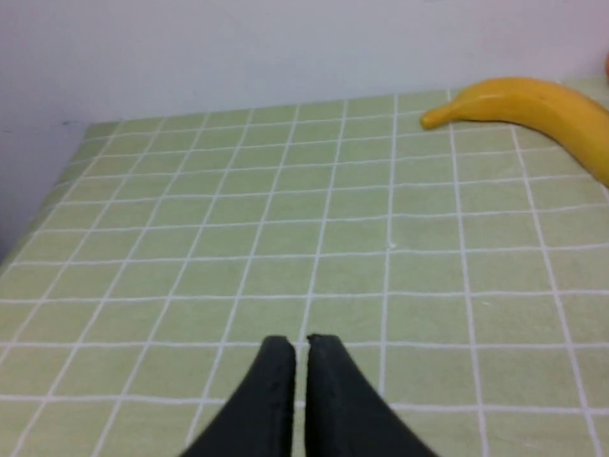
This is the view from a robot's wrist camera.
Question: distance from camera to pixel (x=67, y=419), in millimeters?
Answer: Around 289 mm

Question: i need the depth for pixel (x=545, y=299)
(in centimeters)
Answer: Around 31.6 cm

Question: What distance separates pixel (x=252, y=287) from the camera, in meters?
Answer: Around 0.349 m

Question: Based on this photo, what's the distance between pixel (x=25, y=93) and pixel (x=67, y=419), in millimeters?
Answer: Around 366 mm

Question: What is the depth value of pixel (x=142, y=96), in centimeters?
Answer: Around 53.9 cm

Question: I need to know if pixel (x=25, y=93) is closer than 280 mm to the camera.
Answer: No

